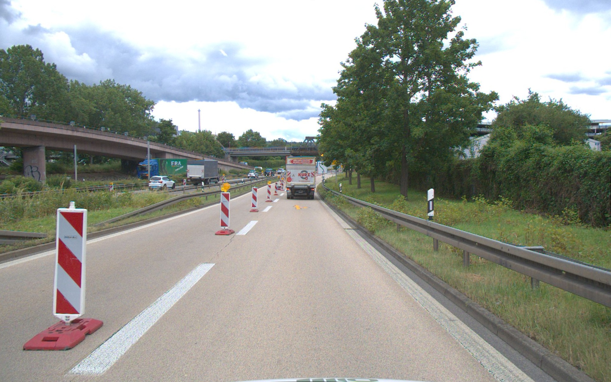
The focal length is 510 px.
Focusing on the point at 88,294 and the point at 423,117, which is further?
the point at 423,117

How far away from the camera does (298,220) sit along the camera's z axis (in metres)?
22.4

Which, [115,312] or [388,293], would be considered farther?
[388,293]

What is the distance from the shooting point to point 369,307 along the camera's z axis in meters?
6.70

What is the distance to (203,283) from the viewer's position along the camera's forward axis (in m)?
8.23

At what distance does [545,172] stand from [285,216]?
11439mm

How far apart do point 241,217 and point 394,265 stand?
13.9 metres

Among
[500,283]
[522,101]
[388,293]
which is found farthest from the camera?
[522,101]

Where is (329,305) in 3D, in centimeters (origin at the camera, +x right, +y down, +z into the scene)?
(25, 150, 684)

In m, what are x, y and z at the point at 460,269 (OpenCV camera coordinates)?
(2.45, 1.27, 8.41)

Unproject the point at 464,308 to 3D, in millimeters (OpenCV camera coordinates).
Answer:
(1969, 1475, 6585)

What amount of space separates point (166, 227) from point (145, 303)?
39.1 feet

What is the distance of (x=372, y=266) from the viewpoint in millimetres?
10113

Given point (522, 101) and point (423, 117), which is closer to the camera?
point (423, 117)

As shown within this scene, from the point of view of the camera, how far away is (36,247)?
11.5 meters

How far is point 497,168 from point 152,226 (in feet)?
53.0

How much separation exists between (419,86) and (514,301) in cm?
2365

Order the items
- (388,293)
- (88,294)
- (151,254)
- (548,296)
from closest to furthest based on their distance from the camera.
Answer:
(88,294), (548,296), (388,293), (151,254)

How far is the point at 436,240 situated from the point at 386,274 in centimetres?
195

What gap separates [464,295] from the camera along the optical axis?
692 centimetres

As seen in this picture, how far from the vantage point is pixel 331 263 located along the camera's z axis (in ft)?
34.2

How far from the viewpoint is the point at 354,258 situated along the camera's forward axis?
37.0 ft

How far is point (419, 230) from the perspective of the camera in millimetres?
11699
